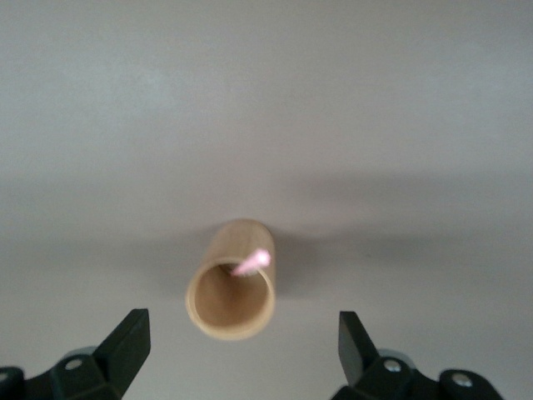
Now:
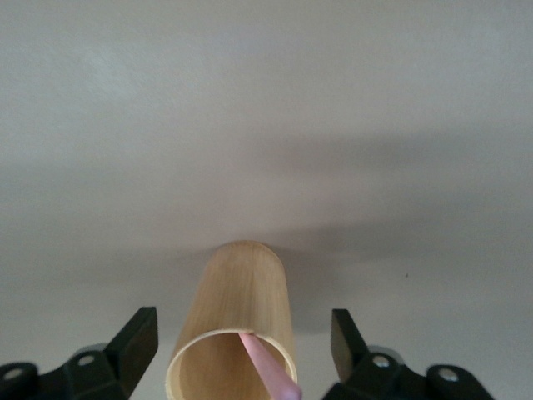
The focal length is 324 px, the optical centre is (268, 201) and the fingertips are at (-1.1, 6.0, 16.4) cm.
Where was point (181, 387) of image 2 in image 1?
[196, 305]
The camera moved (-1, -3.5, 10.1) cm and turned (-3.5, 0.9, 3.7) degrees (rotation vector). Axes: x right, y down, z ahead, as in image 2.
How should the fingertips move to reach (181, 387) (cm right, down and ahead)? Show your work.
Match in image 1: (196, 305)
Lens distortion: small
Corrected for the turn = (196, 305) rotated by (3.5, -0.9, -3.7) degrees = (198, 288)
Disparity in y = 288 - 387 = -99 px
Pixels from centre = 288 - 201 = 87 px
Depth = (focal length * move down - pixels from centre * move ahead) / disparity = (324 * (-3.5) - 87 * 10.1) / (-99) = (-1134 - 878.7) / (-99) = -2012.7 / (-99) = 20.3 cm
Right of the camera ≈ -5.5 cm
Down from the camera ≈ 11.8 cm
From the fingertips = (right, down, depth) - fingertips = (-5.5, 11.8, 20.3) - (-1.1, 6.0, 16.4) = (-4.4, 5.8, 3.9) cm
Between the fingers? no
